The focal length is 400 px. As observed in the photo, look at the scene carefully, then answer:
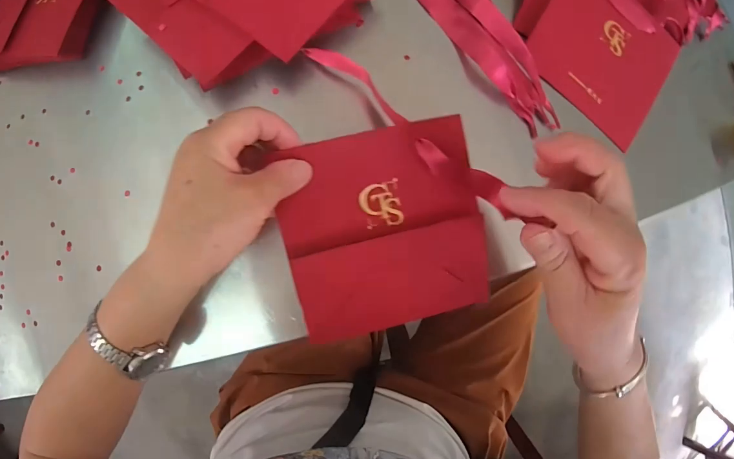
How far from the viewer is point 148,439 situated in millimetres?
898

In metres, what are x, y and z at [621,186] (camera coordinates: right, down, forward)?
(0.128, -0.023, 0.168)

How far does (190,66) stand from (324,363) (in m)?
0.329

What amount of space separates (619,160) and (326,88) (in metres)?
0.227

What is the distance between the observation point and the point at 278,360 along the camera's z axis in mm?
420

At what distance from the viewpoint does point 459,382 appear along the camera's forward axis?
459 mm

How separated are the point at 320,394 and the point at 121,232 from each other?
250 mm

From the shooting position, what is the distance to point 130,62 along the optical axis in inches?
10.83

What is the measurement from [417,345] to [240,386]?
0.263 metres

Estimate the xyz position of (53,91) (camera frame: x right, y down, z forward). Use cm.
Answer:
(-28.3, -13.6, 26.4)

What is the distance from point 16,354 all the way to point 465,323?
529 millimetres

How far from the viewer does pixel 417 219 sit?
0.909 ft

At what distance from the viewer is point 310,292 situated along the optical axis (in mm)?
270

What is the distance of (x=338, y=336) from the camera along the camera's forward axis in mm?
280

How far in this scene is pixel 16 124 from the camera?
0.257m

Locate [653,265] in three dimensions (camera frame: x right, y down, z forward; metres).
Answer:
(1.087, 0.110, 1.196)

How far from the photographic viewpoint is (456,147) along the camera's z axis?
271 mm
